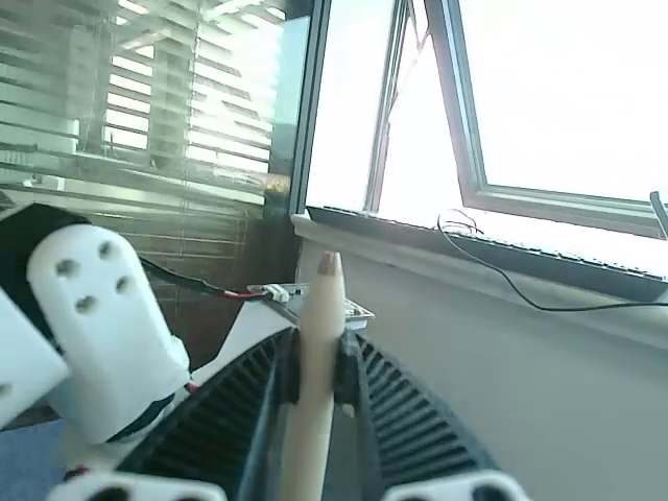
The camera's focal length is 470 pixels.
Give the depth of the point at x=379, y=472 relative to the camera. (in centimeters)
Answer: 7.9
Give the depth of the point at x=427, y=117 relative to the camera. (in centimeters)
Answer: 87.5
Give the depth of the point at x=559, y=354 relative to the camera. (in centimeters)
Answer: 45.7
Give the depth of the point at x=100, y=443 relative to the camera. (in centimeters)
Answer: 13.4
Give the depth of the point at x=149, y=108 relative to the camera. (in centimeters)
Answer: 61.5
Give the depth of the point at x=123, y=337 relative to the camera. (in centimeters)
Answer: 12.2
